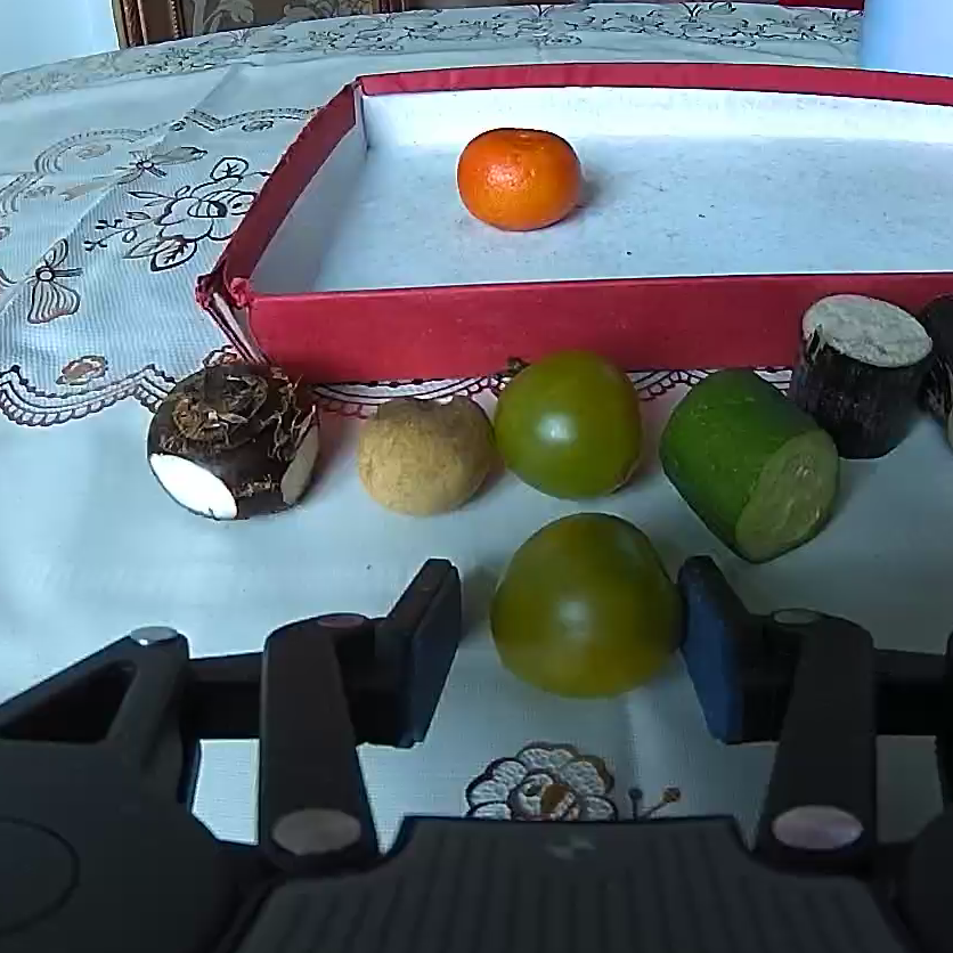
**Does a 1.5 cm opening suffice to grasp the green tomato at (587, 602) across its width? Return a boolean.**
False

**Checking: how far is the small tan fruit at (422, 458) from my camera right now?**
Approx. 18.2 cm.

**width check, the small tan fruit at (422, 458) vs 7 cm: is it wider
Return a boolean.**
False

